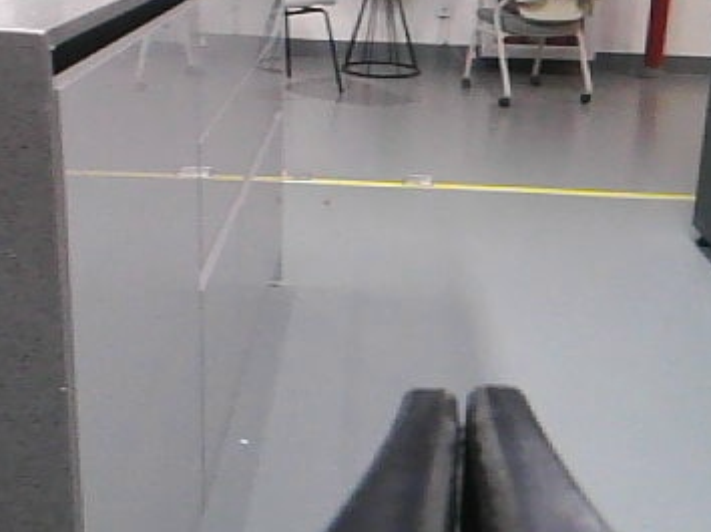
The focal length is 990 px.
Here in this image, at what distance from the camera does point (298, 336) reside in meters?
2.434

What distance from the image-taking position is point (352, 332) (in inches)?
97.18

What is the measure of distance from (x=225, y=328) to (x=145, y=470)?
59.9 cm

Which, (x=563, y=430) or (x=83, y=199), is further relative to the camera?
(x=563, y=430)

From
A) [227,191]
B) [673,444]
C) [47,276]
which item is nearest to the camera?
[47,276]

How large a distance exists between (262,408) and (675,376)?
0.961m

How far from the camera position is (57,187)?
2.529 feet

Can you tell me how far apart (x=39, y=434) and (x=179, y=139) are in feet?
1.609

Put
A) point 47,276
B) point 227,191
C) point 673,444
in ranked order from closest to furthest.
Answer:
point 47,276 < point 227,191 < point 673,444

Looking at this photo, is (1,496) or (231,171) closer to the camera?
(1,496)

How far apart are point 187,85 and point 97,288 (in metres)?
0.443

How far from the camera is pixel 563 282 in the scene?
283.0 centimetres

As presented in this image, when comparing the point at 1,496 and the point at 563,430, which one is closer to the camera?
the point at 1,496

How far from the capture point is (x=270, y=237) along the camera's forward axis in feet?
7.990

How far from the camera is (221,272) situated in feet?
5.358

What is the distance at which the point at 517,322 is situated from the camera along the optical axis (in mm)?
2558

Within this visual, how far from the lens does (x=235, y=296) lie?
1.830 m

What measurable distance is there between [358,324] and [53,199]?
1.765m

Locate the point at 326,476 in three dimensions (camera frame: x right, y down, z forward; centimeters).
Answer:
(-5.2, 38.3, 186.0)

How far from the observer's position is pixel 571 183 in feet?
12.449

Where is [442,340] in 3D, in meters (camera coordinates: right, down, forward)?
(0.214, 0.181, 2.434)

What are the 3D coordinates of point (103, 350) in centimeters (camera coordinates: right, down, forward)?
(-22.8, 7.5, 92.7)

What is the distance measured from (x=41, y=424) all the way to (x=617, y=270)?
2.340 metres
